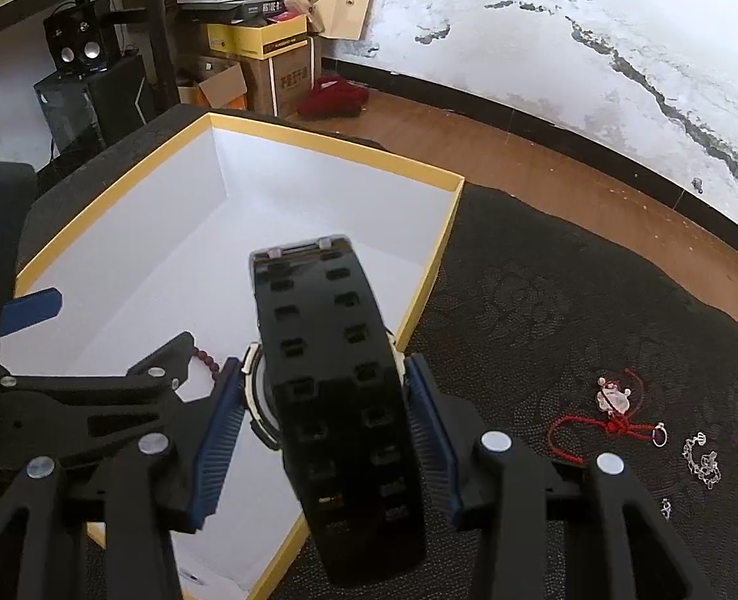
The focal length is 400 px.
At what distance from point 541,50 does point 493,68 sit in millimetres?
209

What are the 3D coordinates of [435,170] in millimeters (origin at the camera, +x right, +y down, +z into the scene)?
(50, -93, 275)

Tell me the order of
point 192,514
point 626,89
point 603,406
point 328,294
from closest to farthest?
point 192,514
point 328,294
point 603,406
point 626,89

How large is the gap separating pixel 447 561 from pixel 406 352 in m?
0.163

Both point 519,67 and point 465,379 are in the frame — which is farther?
point 519,67

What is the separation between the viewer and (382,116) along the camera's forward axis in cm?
141.7

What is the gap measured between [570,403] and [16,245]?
355mm

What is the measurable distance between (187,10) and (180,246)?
1.073 meters

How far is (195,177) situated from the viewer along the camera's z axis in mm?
336

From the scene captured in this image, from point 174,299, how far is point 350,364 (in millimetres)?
272

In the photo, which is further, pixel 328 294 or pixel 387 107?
pixel 387 107

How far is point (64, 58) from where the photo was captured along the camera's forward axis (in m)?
0.687

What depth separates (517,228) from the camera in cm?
41.1

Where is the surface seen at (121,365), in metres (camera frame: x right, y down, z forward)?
(-0.197, 0.057, 0.272)

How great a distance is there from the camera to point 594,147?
1.280 meters

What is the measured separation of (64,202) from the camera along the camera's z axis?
384 mm

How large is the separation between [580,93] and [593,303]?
1.247 m

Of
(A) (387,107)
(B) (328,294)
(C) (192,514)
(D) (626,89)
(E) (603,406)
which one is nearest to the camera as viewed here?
(C) (192,514)

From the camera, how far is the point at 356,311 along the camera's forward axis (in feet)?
0.358

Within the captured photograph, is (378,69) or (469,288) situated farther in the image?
(378,69)

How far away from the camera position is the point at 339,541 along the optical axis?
92 millimetres

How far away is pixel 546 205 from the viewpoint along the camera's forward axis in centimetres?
116.7

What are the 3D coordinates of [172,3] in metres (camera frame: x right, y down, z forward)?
(-0.633, -0.985, 0.922)
